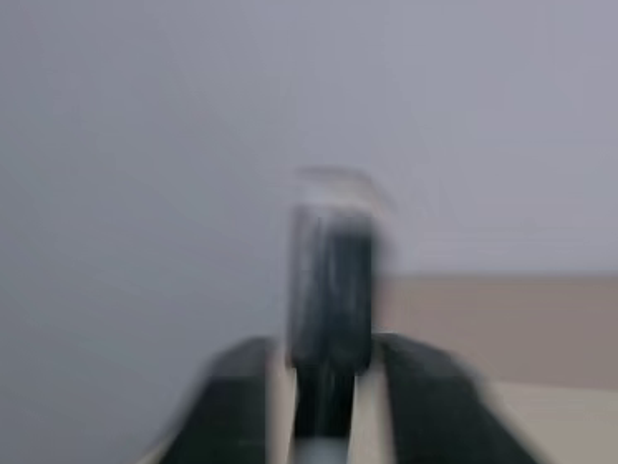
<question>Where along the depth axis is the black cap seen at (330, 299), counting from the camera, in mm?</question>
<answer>99 mm</answer>
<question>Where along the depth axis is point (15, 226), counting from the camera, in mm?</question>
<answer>807 mm</answer>
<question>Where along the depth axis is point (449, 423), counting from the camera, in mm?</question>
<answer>75 mm</answer>
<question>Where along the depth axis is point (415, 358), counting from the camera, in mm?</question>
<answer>90 mm</answer>
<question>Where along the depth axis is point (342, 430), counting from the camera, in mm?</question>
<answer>97 mm</answer>
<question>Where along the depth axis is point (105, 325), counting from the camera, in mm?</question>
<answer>797 mm</answer>
